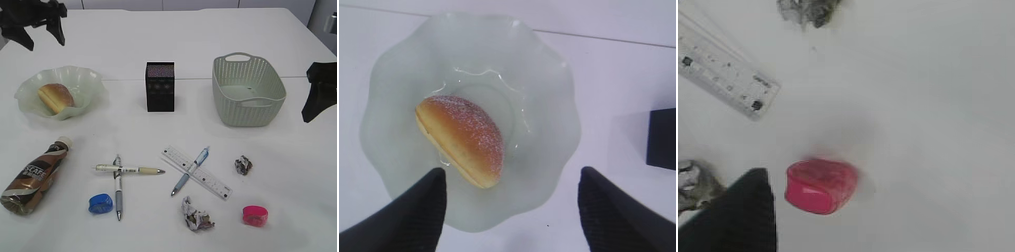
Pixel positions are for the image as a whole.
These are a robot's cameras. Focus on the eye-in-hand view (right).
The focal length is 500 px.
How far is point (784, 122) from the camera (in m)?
0.32
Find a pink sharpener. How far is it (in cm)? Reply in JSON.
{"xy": [822, 186], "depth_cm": 28.7}
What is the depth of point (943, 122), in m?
0.30
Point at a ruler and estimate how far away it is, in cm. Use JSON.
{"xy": [702, 58], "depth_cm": 31.5}
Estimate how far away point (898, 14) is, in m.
0.29
